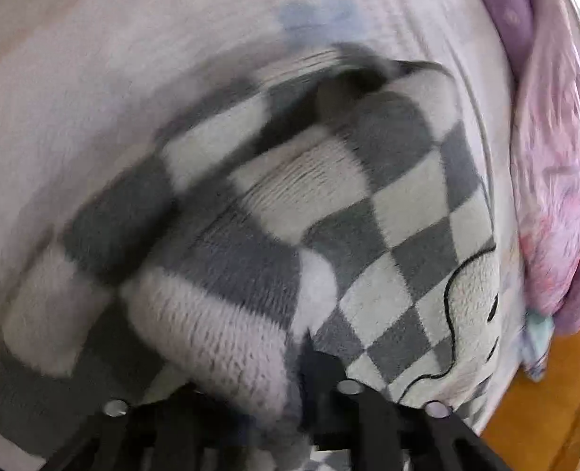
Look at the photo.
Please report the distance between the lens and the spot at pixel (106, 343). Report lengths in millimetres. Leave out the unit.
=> 103
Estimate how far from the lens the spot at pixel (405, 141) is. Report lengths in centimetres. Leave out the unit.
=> 12.2
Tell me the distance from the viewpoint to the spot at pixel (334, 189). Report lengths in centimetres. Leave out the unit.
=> 11.3
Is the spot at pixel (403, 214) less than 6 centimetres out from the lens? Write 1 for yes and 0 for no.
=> 0
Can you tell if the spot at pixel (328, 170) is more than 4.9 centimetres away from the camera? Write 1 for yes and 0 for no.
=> 1
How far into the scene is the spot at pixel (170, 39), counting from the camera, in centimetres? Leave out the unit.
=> 10.5
